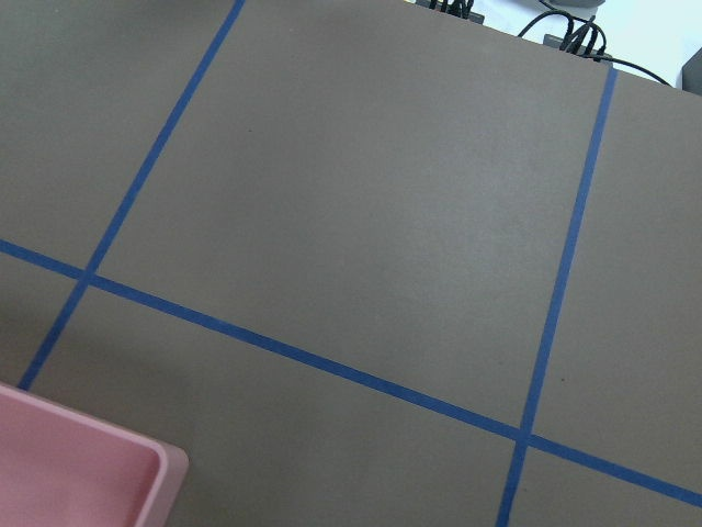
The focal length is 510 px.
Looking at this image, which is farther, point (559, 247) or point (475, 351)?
point (559, 247)

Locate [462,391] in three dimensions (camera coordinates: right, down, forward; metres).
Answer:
(0.093, 0.109, 0.424)

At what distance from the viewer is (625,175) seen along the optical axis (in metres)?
0.500

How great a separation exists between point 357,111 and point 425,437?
1.025ft

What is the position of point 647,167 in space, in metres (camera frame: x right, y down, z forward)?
(0.296, -0.094, 0.505)

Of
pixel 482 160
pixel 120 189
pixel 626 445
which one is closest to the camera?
pixel 626 445

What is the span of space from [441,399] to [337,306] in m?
0.117

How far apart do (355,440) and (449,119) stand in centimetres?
32.0

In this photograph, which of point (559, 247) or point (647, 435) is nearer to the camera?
point (647, 435)

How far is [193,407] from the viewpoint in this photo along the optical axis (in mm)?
408

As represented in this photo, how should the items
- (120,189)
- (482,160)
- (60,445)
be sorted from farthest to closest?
(482,160) → (120,189) → (60,445)

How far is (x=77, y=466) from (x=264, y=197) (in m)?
0.266

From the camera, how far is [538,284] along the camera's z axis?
458mm

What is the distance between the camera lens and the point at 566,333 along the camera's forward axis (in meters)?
0.445

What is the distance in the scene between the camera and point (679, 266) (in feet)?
1.551

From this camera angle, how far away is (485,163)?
0.496 metres

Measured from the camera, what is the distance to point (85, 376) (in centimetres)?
41.0

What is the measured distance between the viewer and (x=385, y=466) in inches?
15.85

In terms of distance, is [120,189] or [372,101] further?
[372,101]

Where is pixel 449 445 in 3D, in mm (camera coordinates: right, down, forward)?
(79, 149, 410)

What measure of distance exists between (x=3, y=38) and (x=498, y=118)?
19.96 inches

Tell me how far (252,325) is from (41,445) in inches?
7.20

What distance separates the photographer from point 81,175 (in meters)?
0.466
